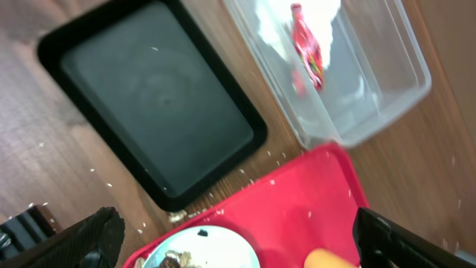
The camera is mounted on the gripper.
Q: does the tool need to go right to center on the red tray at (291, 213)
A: yes
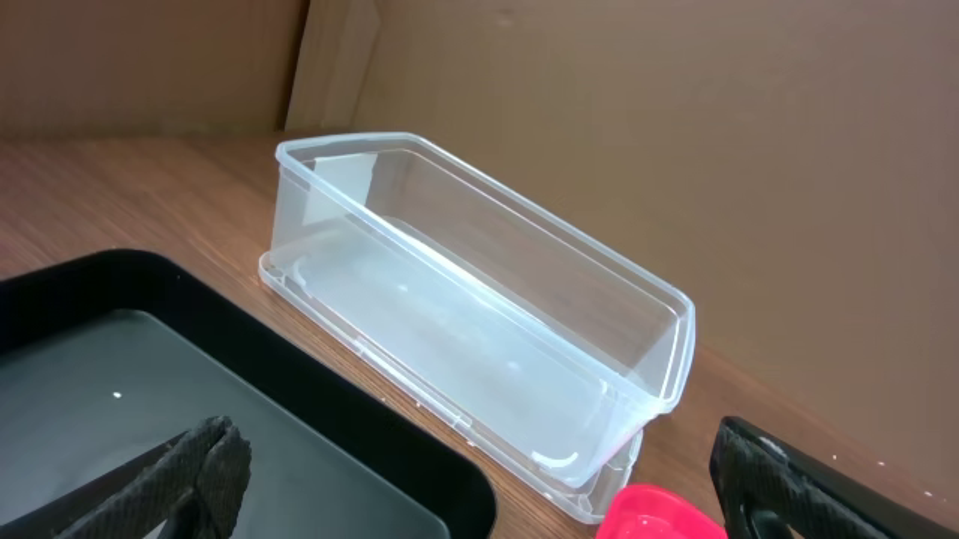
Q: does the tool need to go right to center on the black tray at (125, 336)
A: no
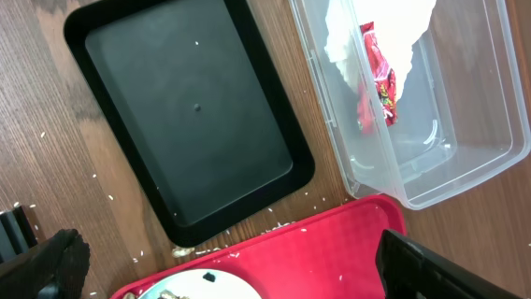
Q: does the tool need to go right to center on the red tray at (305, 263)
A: yes
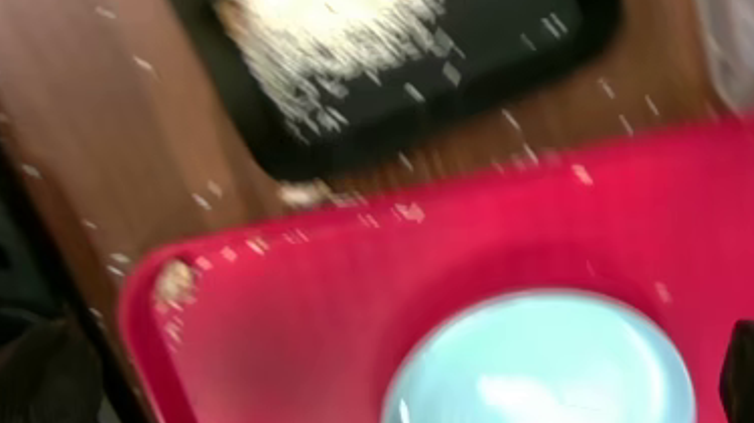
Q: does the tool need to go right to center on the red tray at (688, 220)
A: yes
